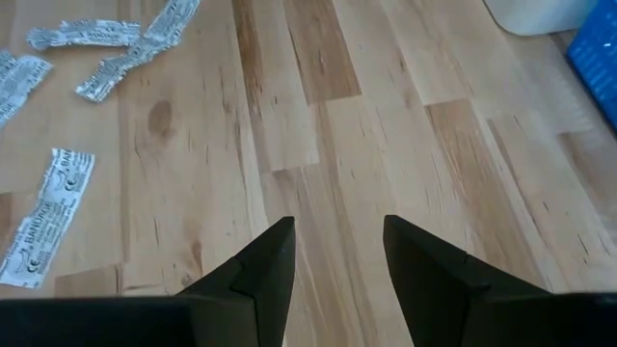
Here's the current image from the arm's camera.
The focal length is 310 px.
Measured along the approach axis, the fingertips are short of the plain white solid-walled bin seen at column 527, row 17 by 18.3 centimetres.
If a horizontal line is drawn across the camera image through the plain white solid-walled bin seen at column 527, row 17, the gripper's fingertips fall below it.
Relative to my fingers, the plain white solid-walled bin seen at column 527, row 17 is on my right.
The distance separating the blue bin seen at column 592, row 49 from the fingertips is 26.1 centimetres.
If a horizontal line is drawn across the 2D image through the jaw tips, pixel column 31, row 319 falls below it.
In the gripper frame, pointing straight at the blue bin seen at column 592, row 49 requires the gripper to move up.
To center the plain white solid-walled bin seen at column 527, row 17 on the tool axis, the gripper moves 16.1 centimetres right and 8.6 centimetres up.
